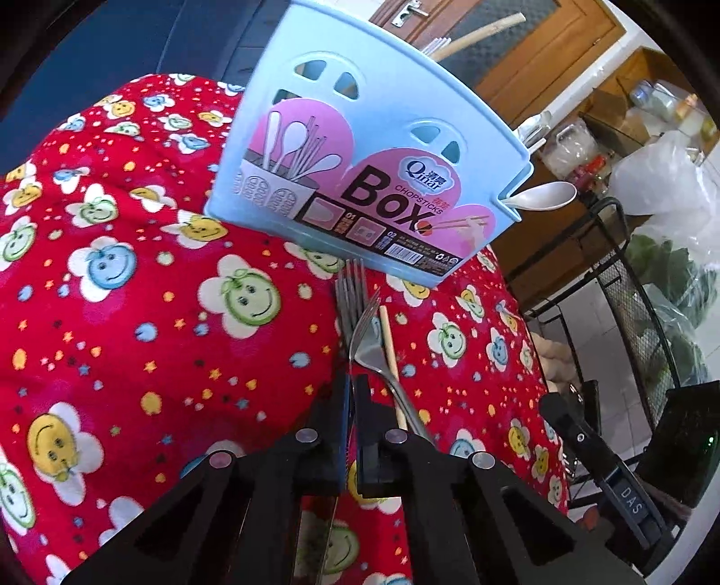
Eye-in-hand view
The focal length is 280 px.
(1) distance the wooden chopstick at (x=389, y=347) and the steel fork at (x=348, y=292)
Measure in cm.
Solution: Just about 4.1 cm.
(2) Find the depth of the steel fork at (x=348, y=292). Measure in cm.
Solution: Around 15.9 cm.
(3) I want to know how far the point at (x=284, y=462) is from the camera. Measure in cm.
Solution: Estimated at 6.4 cm.
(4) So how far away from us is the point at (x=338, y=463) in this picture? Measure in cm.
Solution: It's 6.9 cm away.
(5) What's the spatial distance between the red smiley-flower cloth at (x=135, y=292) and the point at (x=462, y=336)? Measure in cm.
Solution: Roughly 21.6 cm in a straight line.
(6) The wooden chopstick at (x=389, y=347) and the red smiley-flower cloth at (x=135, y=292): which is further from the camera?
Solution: Farther: the wooden chopstick
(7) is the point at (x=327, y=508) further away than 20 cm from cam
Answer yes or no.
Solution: No.
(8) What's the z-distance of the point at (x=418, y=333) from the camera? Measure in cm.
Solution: The point at (x=418, y=333) sits about 18.8 cm away.
